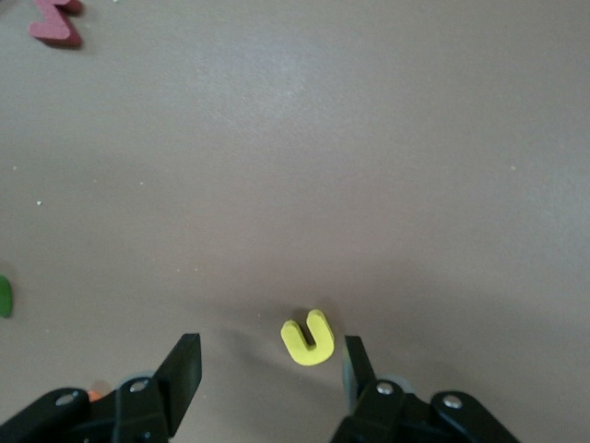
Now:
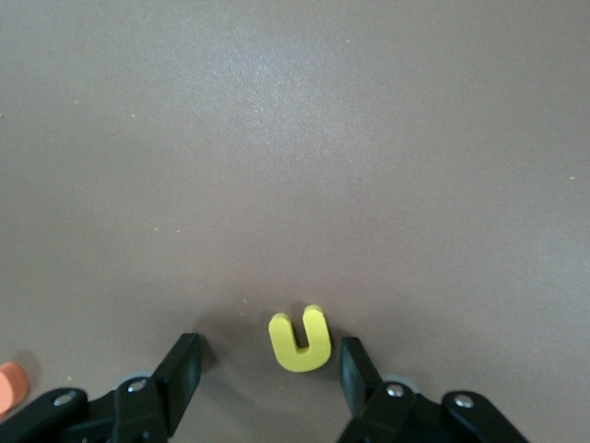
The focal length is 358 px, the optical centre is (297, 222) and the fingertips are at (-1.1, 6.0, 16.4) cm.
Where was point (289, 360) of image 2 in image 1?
[302, 356]
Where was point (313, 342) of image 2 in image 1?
[318, 340]
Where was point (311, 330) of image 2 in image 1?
[315, 331]
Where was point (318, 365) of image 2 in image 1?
[325, 359]
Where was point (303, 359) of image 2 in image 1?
[313, 355]
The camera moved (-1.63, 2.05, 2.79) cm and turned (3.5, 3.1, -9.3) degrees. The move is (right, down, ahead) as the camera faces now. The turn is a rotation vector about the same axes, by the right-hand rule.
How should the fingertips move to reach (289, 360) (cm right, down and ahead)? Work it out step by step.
In image 1: (302, 356)
Lens distortion: small
With the camera's turn undone = (302, 356) rotated by (-3.5, -3.1, 9.3) degrees = (258, 379)
Parallax in x = 258 - 289 = -31 px
Pixels from centre = 258 - 297 = -39 px
Depth = (focal length * move right - pixels from centre * move ahead) / parallax = (358 * (-1.63) - (-39) * 2.79) / (-31) = (-583.54 - (-108.81)) / (-31) = -474.73 / (-31) = 15.3 cm
Right of the camera = (x - centre x) * depth / focal length = (289 - 297) * 15.3 / 358 = -0.3 cm
Down from the camera = (y - centre y) * depth / focal length = (360 - 222) * 15.3 / 358 = 5.9 cm
Offset = (right, down, depth) - fingertips = (-0.3, 5.9, 15.3) - (-1.1, 6.0, 16.4) = (0.8, -0.1, -1.1) cm
If I closed now, would that point be between the fingertips? yes
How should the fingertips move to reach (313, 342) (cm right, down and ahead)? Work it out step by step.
In image 1: (318, 340)
Lens distortion: small
With the camera's turn undone = (318, 340) rotated by (-3.5, -3.1, 9.3) degrees = (277, 365)
Parallax in x = 277 - 313 = -36 px
Pixels from centre = 277 - 297 = -20 px
Depth = (focal length * move right - pixels from centre * move ahead) / parallax = (358 * (-1.63) - (-20) * 2.79) / (-36) = (-583.54 - (-55.8)) / (-36) = -527.74 / (-36) = 14.7 cm
Right of the camera = (x - centre x) * depth / focal length = (313 - 297) * 14.7 / 358 = 0.7 cm
Down from the camera = (y - centre y) * depth / focal length = (342 - 222) * 14.7 / 358 = 4.9 cm
Offset = (right, down, depth) - fingertips = (0.7, 4.9, 14.7) - (-1.1, 6.0, 16.4) = (1.8, -1.1, -1.7) cm
If I closed now, would that point be between the fingertips? maybe
